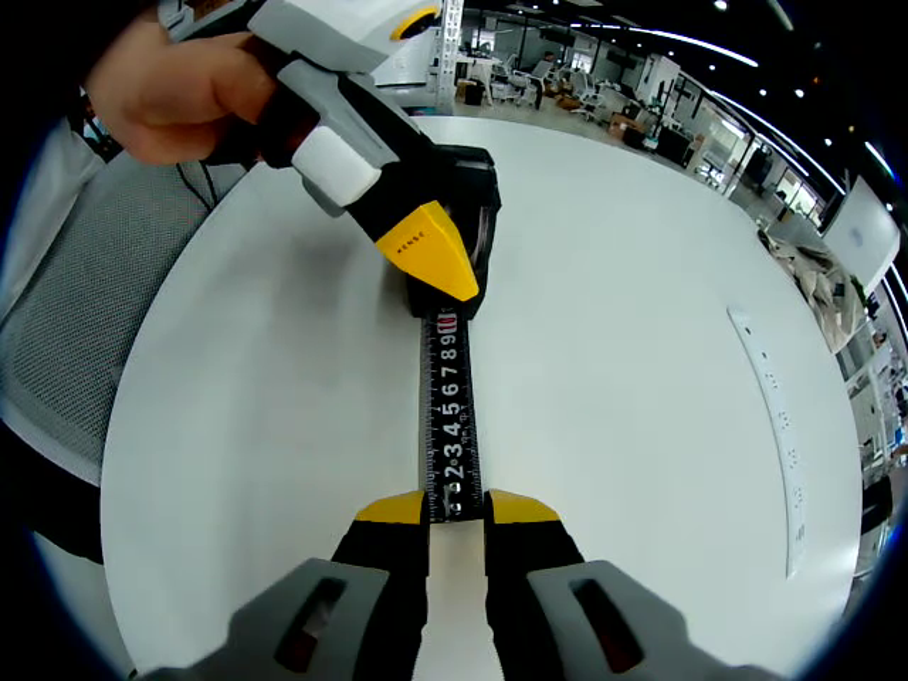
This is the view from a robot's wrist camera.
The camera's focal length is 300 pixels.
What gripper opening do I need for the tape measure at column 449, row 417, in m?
0.023 m

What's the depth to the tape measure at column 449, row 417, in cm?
13.2 cm

